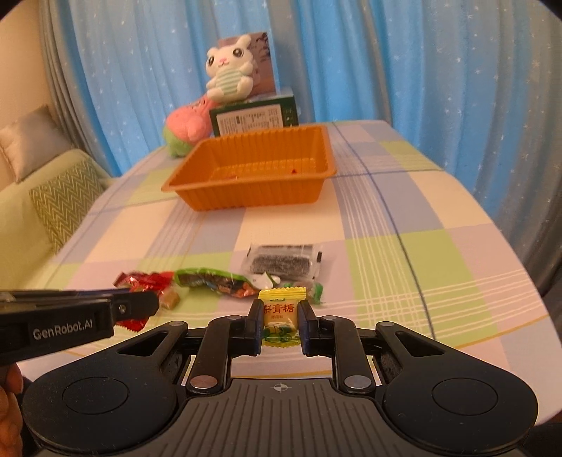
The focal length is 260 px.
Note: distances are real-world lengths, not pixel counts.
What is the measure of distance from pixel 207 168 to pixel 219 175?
0.093ft

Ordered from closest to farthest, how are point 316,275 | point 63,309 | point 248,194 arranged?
point 63,309 → point 316,275 → point 248,194

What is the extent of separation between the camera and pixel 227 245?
0.356m

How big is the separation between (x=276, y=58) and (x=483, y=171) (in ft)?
2.826

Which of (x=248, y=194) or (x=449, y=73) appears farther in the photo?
(x=449, y=73)

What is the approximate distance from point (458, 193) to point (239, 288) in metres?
0.386

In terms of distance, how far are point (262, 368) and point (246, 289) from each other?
8.6 centimetres

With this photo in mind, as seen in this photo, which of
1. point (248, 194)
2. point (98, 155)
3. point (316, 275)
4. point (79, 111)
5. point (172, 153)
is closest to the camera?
point (316, 275)

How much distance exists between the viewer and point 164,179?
0.575 meters

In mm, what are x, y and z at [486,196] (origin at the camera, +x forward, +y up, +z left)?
(816, 189, -839)

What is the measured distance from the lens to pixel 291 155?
52.2cm

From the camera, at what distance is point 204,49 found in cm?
78.2

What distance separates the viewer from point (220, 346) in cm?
7.5

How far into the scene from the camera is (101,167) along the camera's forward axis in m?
1.289

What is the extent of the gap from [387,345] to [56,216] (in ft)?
4.561

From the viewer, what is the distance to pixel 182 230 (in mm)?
403

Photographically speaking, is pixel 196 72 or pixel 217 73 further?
pixel 196 72

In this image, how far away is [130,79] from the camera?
916 mm

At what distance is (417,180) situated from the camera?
416 mm

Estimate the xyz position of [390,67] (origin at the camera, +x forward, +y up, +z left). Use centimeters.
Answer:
(64.4, 55.6, -35.0)

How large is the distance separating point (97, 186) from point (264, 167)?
1129mm

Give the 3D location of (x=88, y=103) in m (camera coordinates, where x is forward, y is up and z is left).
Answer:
(1.025, 0.787, 1.079)
